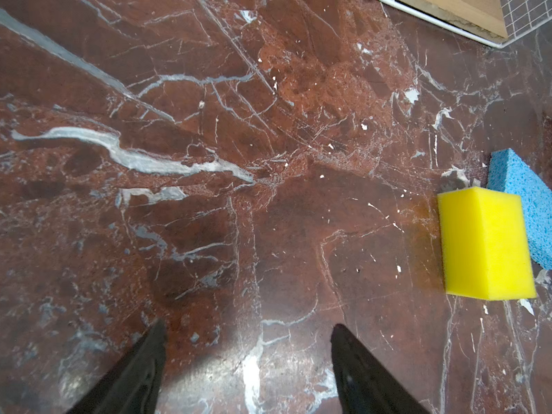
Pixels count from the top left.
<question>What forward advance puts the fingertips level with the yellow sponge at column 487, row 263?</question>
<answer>8.2 centimeters.</answer>
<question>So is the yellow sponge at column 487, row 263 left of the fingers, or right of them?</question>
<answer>Right.</answer>
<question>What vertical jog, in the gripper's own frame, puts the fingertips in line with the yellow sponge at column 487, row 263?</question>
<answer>3.4 centimeters down.</answer>
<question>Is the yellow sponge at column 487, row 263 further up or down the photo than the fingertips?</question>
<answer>Up.</answer>
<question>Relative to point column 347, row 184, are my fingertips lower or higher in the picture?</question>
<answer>Lower.</answer>
